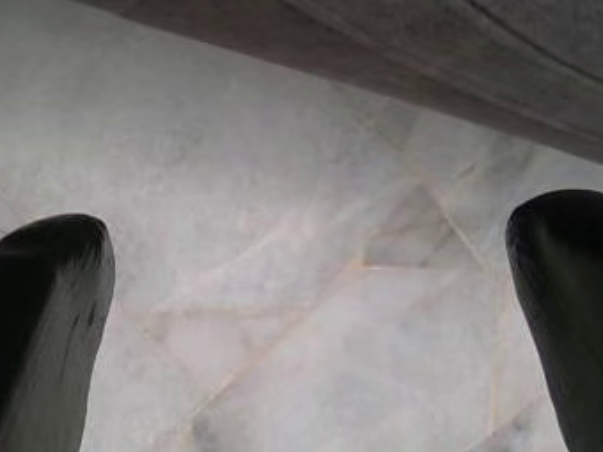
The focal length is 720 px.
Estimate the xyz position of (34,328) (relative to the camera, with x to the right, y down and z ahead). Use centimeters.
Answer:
(-2.6, 1.0, 6.5)

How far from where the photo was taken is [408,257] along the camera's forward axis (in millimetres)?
751

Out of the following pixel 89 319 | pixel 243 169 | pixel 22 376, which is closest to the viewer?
pixel 22 376

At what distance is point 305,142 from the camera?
0.655 m

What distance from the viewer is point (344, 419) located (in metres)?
0.783

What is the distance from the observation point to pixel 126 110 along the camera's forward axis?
58.2cm

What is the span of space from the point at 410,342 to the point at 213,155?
12.37 inches

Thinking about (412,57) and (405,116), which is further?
(405,116)

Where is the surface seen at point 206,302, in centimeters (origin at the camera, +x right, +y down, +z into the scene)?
(-9.2, 7.2, 67.3)

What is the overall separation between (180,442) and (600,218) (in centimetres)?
68.2

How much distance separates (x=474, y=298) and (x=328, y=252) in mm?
192

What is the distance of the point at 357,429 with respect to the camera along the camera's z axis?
0.790 metres

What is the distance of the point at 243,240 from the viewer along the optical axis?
0.665 metres

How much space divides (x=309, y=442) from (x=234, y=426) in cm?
9.1

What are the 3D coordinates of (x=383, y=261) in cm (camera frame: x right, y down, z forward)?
(8.1, 3.5, 73.9)

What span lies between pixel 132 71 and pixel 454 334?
0.454 metres

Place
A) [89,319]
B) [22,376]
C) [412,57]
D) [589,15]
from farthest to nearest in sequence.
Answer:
[412,57], [589,15], [89,319], [22,376]

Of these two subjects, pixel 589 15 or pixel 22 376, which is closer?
pixel 22 376

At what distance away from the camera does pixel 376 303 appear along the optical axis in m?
0.755

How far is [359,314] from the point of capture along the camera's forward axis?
0.751 metres

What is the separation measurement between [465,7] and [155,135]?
37.2 centimetres

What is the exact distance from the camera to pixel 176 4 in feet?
1.011

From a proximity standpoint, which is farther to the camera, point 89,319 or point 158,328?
point 158,328
